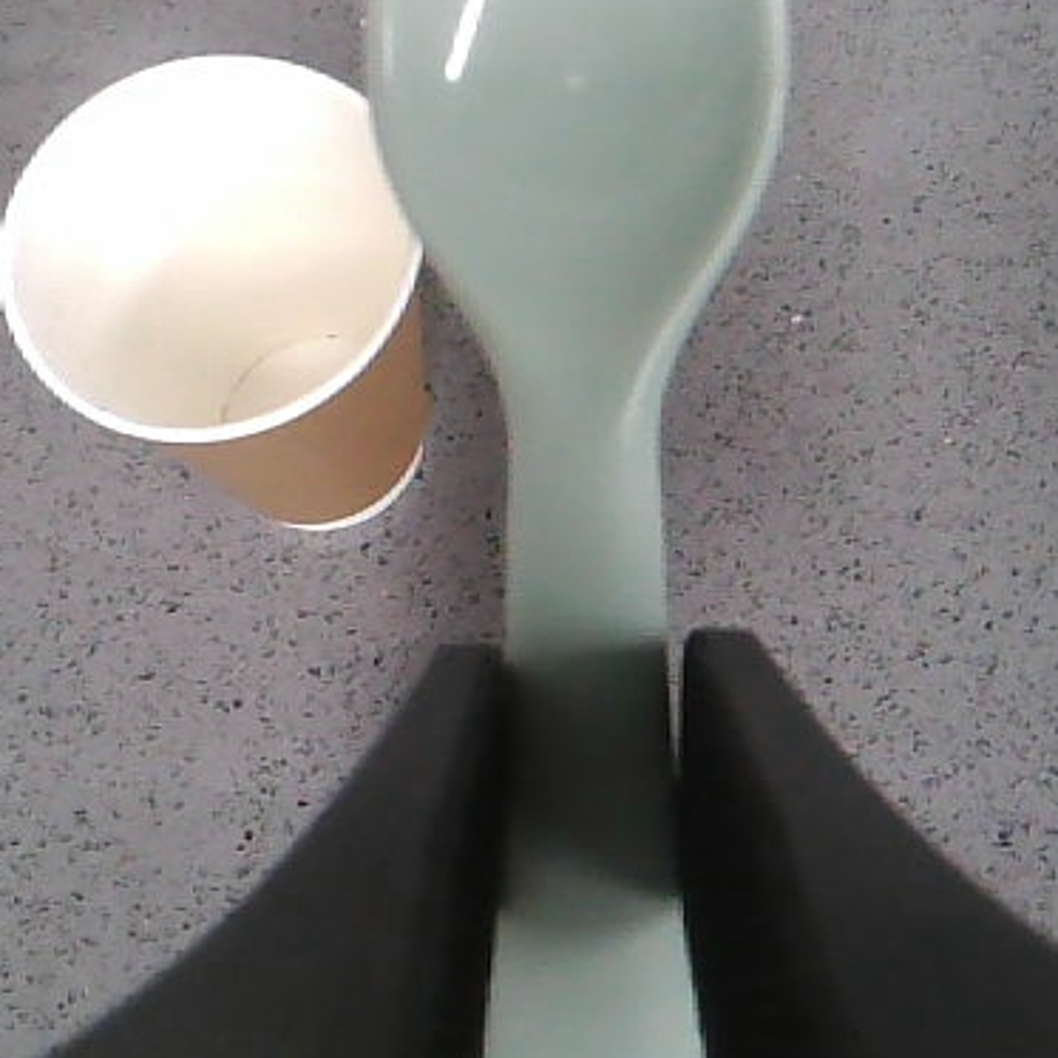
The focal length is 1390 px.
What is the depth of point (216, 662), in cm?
39.0
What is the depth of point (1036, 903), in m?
0.36
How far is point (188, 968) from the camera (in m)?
0.07
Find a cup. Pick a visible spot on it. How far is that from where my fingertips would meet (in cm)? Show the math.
Where the fingertips would meet: at (590, 726), depth: about 12.0 cm
Cup: at (208, 253), depth: about 36.3 cm
Ahead = object depth - fingertip depth = 36.3 - 12.0 = 24.3 cm
Right of the fingertips: about -9.9 cm
Down from the fingertips: about -6.2 cm
Total distance = sqrt(ahead^2 + right^2 + down^2) = sqrt(24.3^2 + (-9.9)^2 + (-6.2)^2) = 27.0 cm
